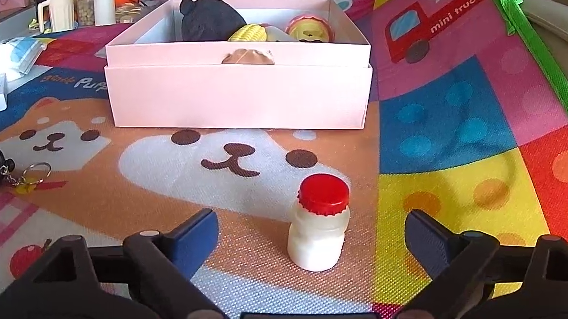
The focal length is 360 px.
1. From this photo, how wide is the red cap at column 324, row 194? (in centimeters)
2.1cm
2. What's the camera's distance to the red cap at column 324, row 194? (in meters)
0.147m
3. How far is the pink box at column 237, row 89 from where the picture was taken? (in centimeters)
25.4cm
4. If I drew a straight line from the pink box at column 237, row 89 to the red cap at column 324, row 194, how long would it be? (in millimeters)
134mm
